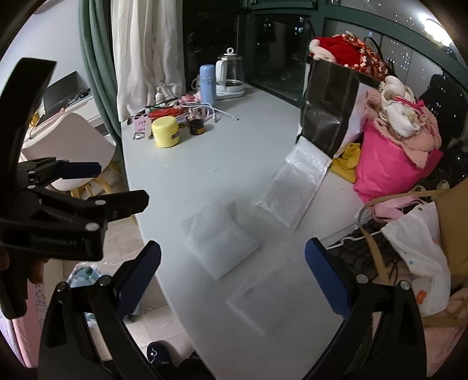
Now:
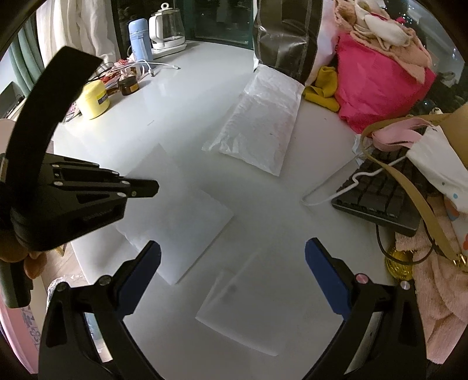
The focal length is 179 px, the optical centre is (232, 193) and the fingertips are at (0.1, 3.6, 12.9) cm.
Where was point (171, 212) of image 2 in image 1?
[222, 236]
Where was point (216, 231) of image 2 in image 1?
[248, 254]
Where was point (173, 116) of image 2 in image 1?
[231, 169]
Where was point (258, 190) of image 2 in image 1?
[279, 236]
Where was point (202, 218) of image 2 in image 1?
[241, 244]
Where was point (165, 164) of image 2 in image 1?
[223, 207]
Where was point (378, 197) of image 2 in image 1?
[353, 254]
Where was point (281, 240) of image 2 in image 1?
[287, 268]
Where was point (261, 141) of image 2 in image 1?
[288, 205]
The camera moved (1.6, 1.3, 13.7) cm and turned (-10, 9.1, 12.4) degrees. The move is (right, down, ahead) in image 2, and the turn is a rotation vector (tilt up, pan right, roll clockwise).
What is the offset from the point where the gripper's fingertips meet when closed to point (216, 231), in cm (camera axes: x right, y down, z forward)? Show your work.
Match in image 1: (248, 254)
Lens distortion: too large to triangulate
Depth by eye ≈ 18.9 cm
Right of the camera = (x − centre x) × depth ÷ focal length = (216 − 232) × 18.9 ÷ 179 = -1.7 cm
Down from the camera = (y − centre y) × depth ÷ focal length = (231 − 193) × 18.9 ÷ 179 = 4.0 cm
From the fingertips = (right, down, depth) − fingertips = (-1.7, 4.0, 18.9) − (0.1, 3.6, 12.9) = (-1.8, 0.4, 6.0) cm
Between the fingers? no
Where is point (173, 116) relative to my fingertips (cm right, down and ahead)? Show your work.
Match in image 1: (231, 169)
Lens distortion: too large to triangulate
Depth by eye ≈ 29.8 cm
Right of the camera ≈ -10.9 cm
Down from the camera ≈ -14.1 cm
From the fingertips = (right, down, depth) − fingertips = (-10.9, -14.1, 29.8) − (0.1, 3.6, 12.9) = (-11.0, -17.7, 16.9) cm
Between the fingers? no
